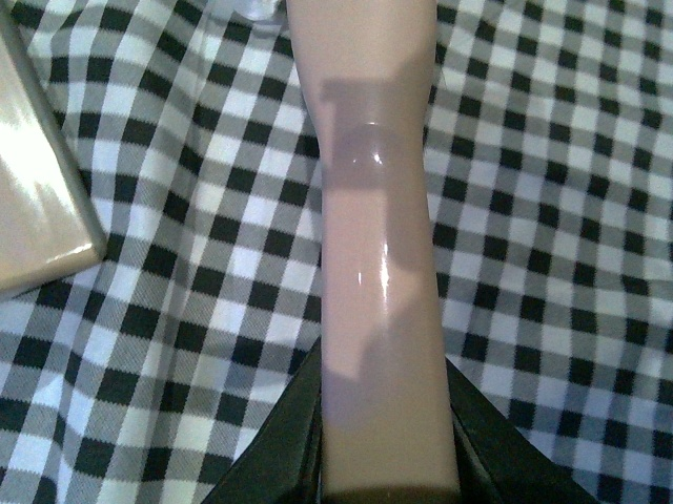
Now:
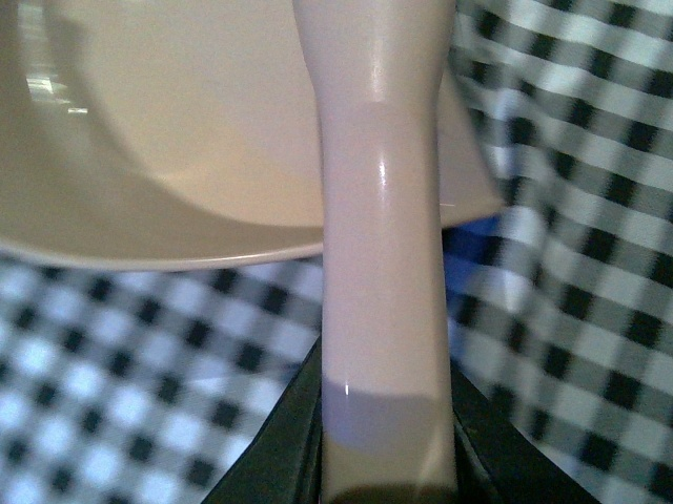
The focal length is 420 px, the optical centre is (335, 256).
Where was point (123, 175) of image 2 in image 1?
out of view
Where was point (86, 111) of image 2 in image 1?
out of view
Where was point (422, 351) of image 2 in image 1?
moved
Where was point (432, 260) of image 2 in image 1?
moved
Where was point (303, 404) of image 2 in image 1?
on the gripper
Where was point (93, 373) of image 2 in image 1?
out of view
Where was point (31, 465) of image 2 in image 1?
out of view
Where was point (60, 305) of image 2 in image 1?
out of view
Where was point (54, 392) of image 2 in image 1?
out of view
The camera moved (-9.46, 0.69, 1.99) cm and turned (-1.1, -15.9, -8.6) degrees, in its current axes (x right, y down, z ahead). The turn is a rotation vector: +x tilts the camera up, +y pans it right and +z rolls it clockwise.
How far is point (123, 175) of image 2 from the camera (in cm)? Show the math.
In image 1: out of view, so can't triangulate
Depth ≈ 16.6 cm
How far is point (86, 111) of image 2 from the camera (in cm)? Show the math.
In image 1: out of view, so can't triangulate
Depth ≈ 17.3 cm
